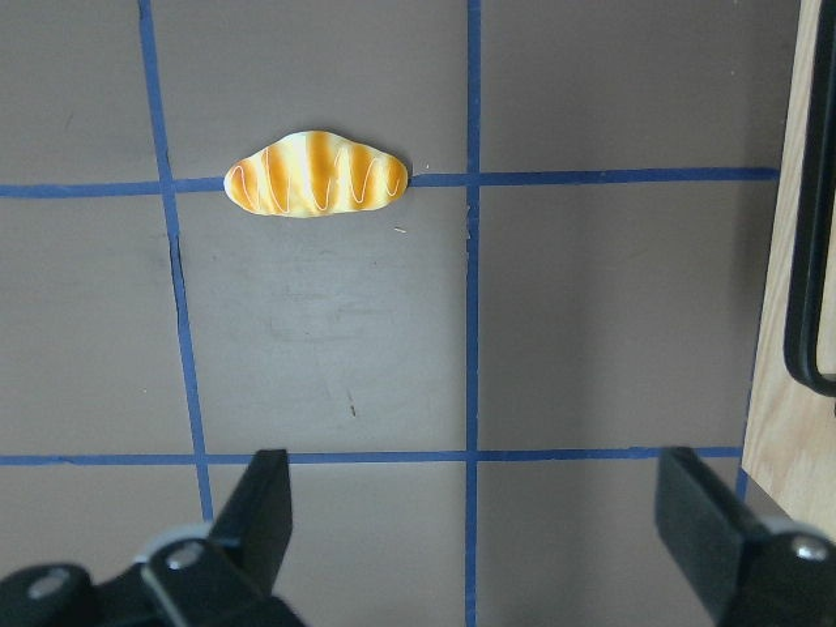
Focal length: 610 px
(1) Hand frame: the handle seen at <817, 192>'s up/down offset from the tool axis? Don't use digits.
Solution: Seven centimetres up
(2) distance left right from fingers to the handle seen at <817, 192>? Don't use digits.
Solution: Fifteen centimetres to the right
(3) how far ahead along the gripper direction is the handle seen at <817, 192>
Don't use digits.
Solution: Eleven centimetres
